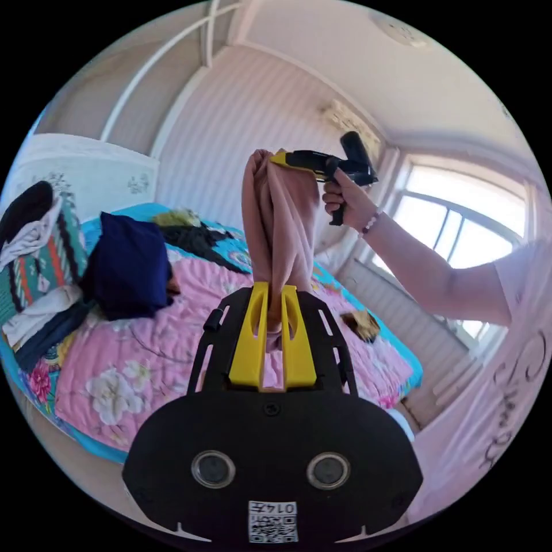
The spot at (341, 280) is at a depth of 239cm.
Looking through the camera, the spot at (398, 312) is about 157cm away.
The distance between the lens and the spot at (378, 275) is 192cm.
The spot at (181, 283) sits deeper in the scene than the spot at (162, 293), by 19cm.
